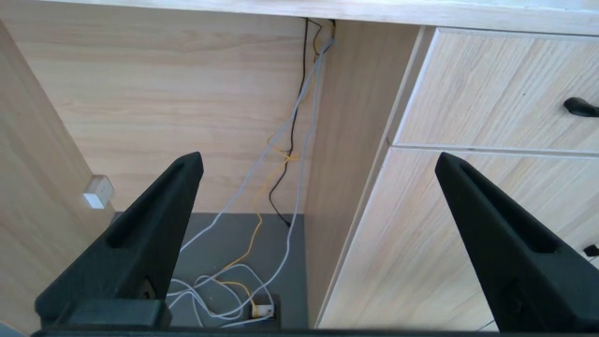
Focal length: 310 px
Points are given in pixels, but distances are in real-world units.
pixel (x=211, y=173) ↔ pixel (x=353, y=81) distance:
0.694 m
straight-line distance pixel (x=525, y=151) to pixel (x=366, y=273):
0.311 m
viewer distance to pixel (x=366, y=273):
0.540 m
point-to-point distance pixel (x=395, y=80)–pixel (x=533, y=181):
0.194 m
